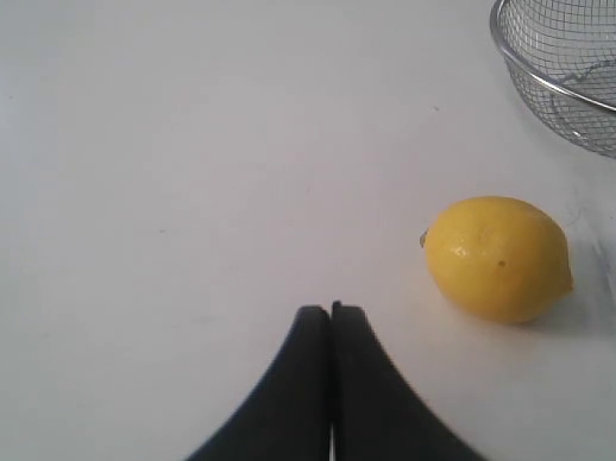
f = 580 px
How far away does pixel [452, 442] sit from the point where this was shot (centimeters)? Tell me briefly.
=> 7.3 centimeters, roughly.
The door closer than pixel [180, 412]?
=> There isn't a door in this view.
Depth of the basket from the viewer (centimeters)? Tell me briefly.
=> Looks like 42.8 centimeters.
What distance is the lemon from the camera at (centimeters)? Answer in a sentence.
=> That's 23.5 centimeters.
